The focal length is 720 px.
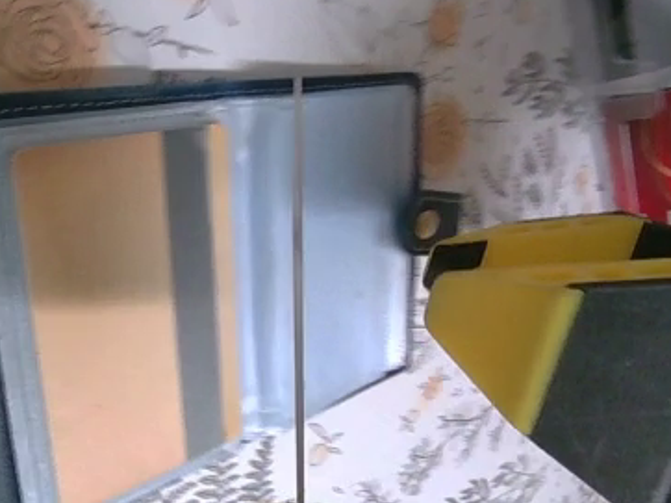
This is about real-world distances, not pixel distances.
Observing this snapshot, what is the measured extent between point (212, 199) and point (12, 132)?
2.02 inches

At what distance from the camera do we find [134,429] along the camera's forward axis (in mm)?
170

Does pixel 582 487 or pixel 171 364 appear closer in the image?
pixel 171 364

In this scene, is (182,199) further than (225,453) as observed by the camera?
No

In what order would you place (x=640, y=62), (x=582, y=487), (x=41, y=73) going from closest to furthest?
(x=41, y=73)
(x=640, y=62)
(x=582, y=487)

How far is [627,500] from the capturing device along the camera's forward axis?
0.162 meters

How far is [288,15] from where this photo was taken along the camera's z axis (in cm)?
19.5

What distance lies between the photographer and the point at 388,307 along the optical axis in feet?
0.796

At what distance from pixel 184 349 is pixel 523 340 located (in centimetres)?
8.1

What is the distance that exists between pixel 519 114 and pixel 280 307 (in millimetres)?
145

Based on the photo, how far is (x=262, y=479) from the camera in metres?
0.224

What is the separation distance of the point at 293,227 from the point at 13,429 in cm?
8.4

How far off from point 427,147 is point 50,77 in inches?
5.39

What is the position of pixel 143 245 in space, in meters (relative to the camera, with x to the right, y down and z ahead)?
(-0.044, -0.001, 0.163)

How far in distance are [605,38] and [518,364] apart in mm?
197

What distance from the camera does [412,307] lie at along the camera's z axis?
254 mm

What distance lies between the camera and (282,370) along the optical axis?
207 mm

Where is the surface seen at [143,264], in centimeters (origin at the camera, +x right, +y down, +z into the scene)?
(-4.4, 0.3, 16.4)

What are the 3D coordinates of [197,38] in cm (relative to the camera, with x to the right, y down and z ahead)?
(-3.4, -5.2, 17.5)

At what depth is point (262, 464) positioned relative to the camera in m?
0.223

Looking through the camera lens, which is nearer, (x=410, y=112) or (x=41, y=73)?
(x=41, y=73)

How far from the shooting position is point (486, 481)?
0.339m

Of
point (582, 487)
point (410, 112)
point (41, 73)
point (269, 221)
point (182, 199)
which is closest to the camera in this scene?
point (41, 73)
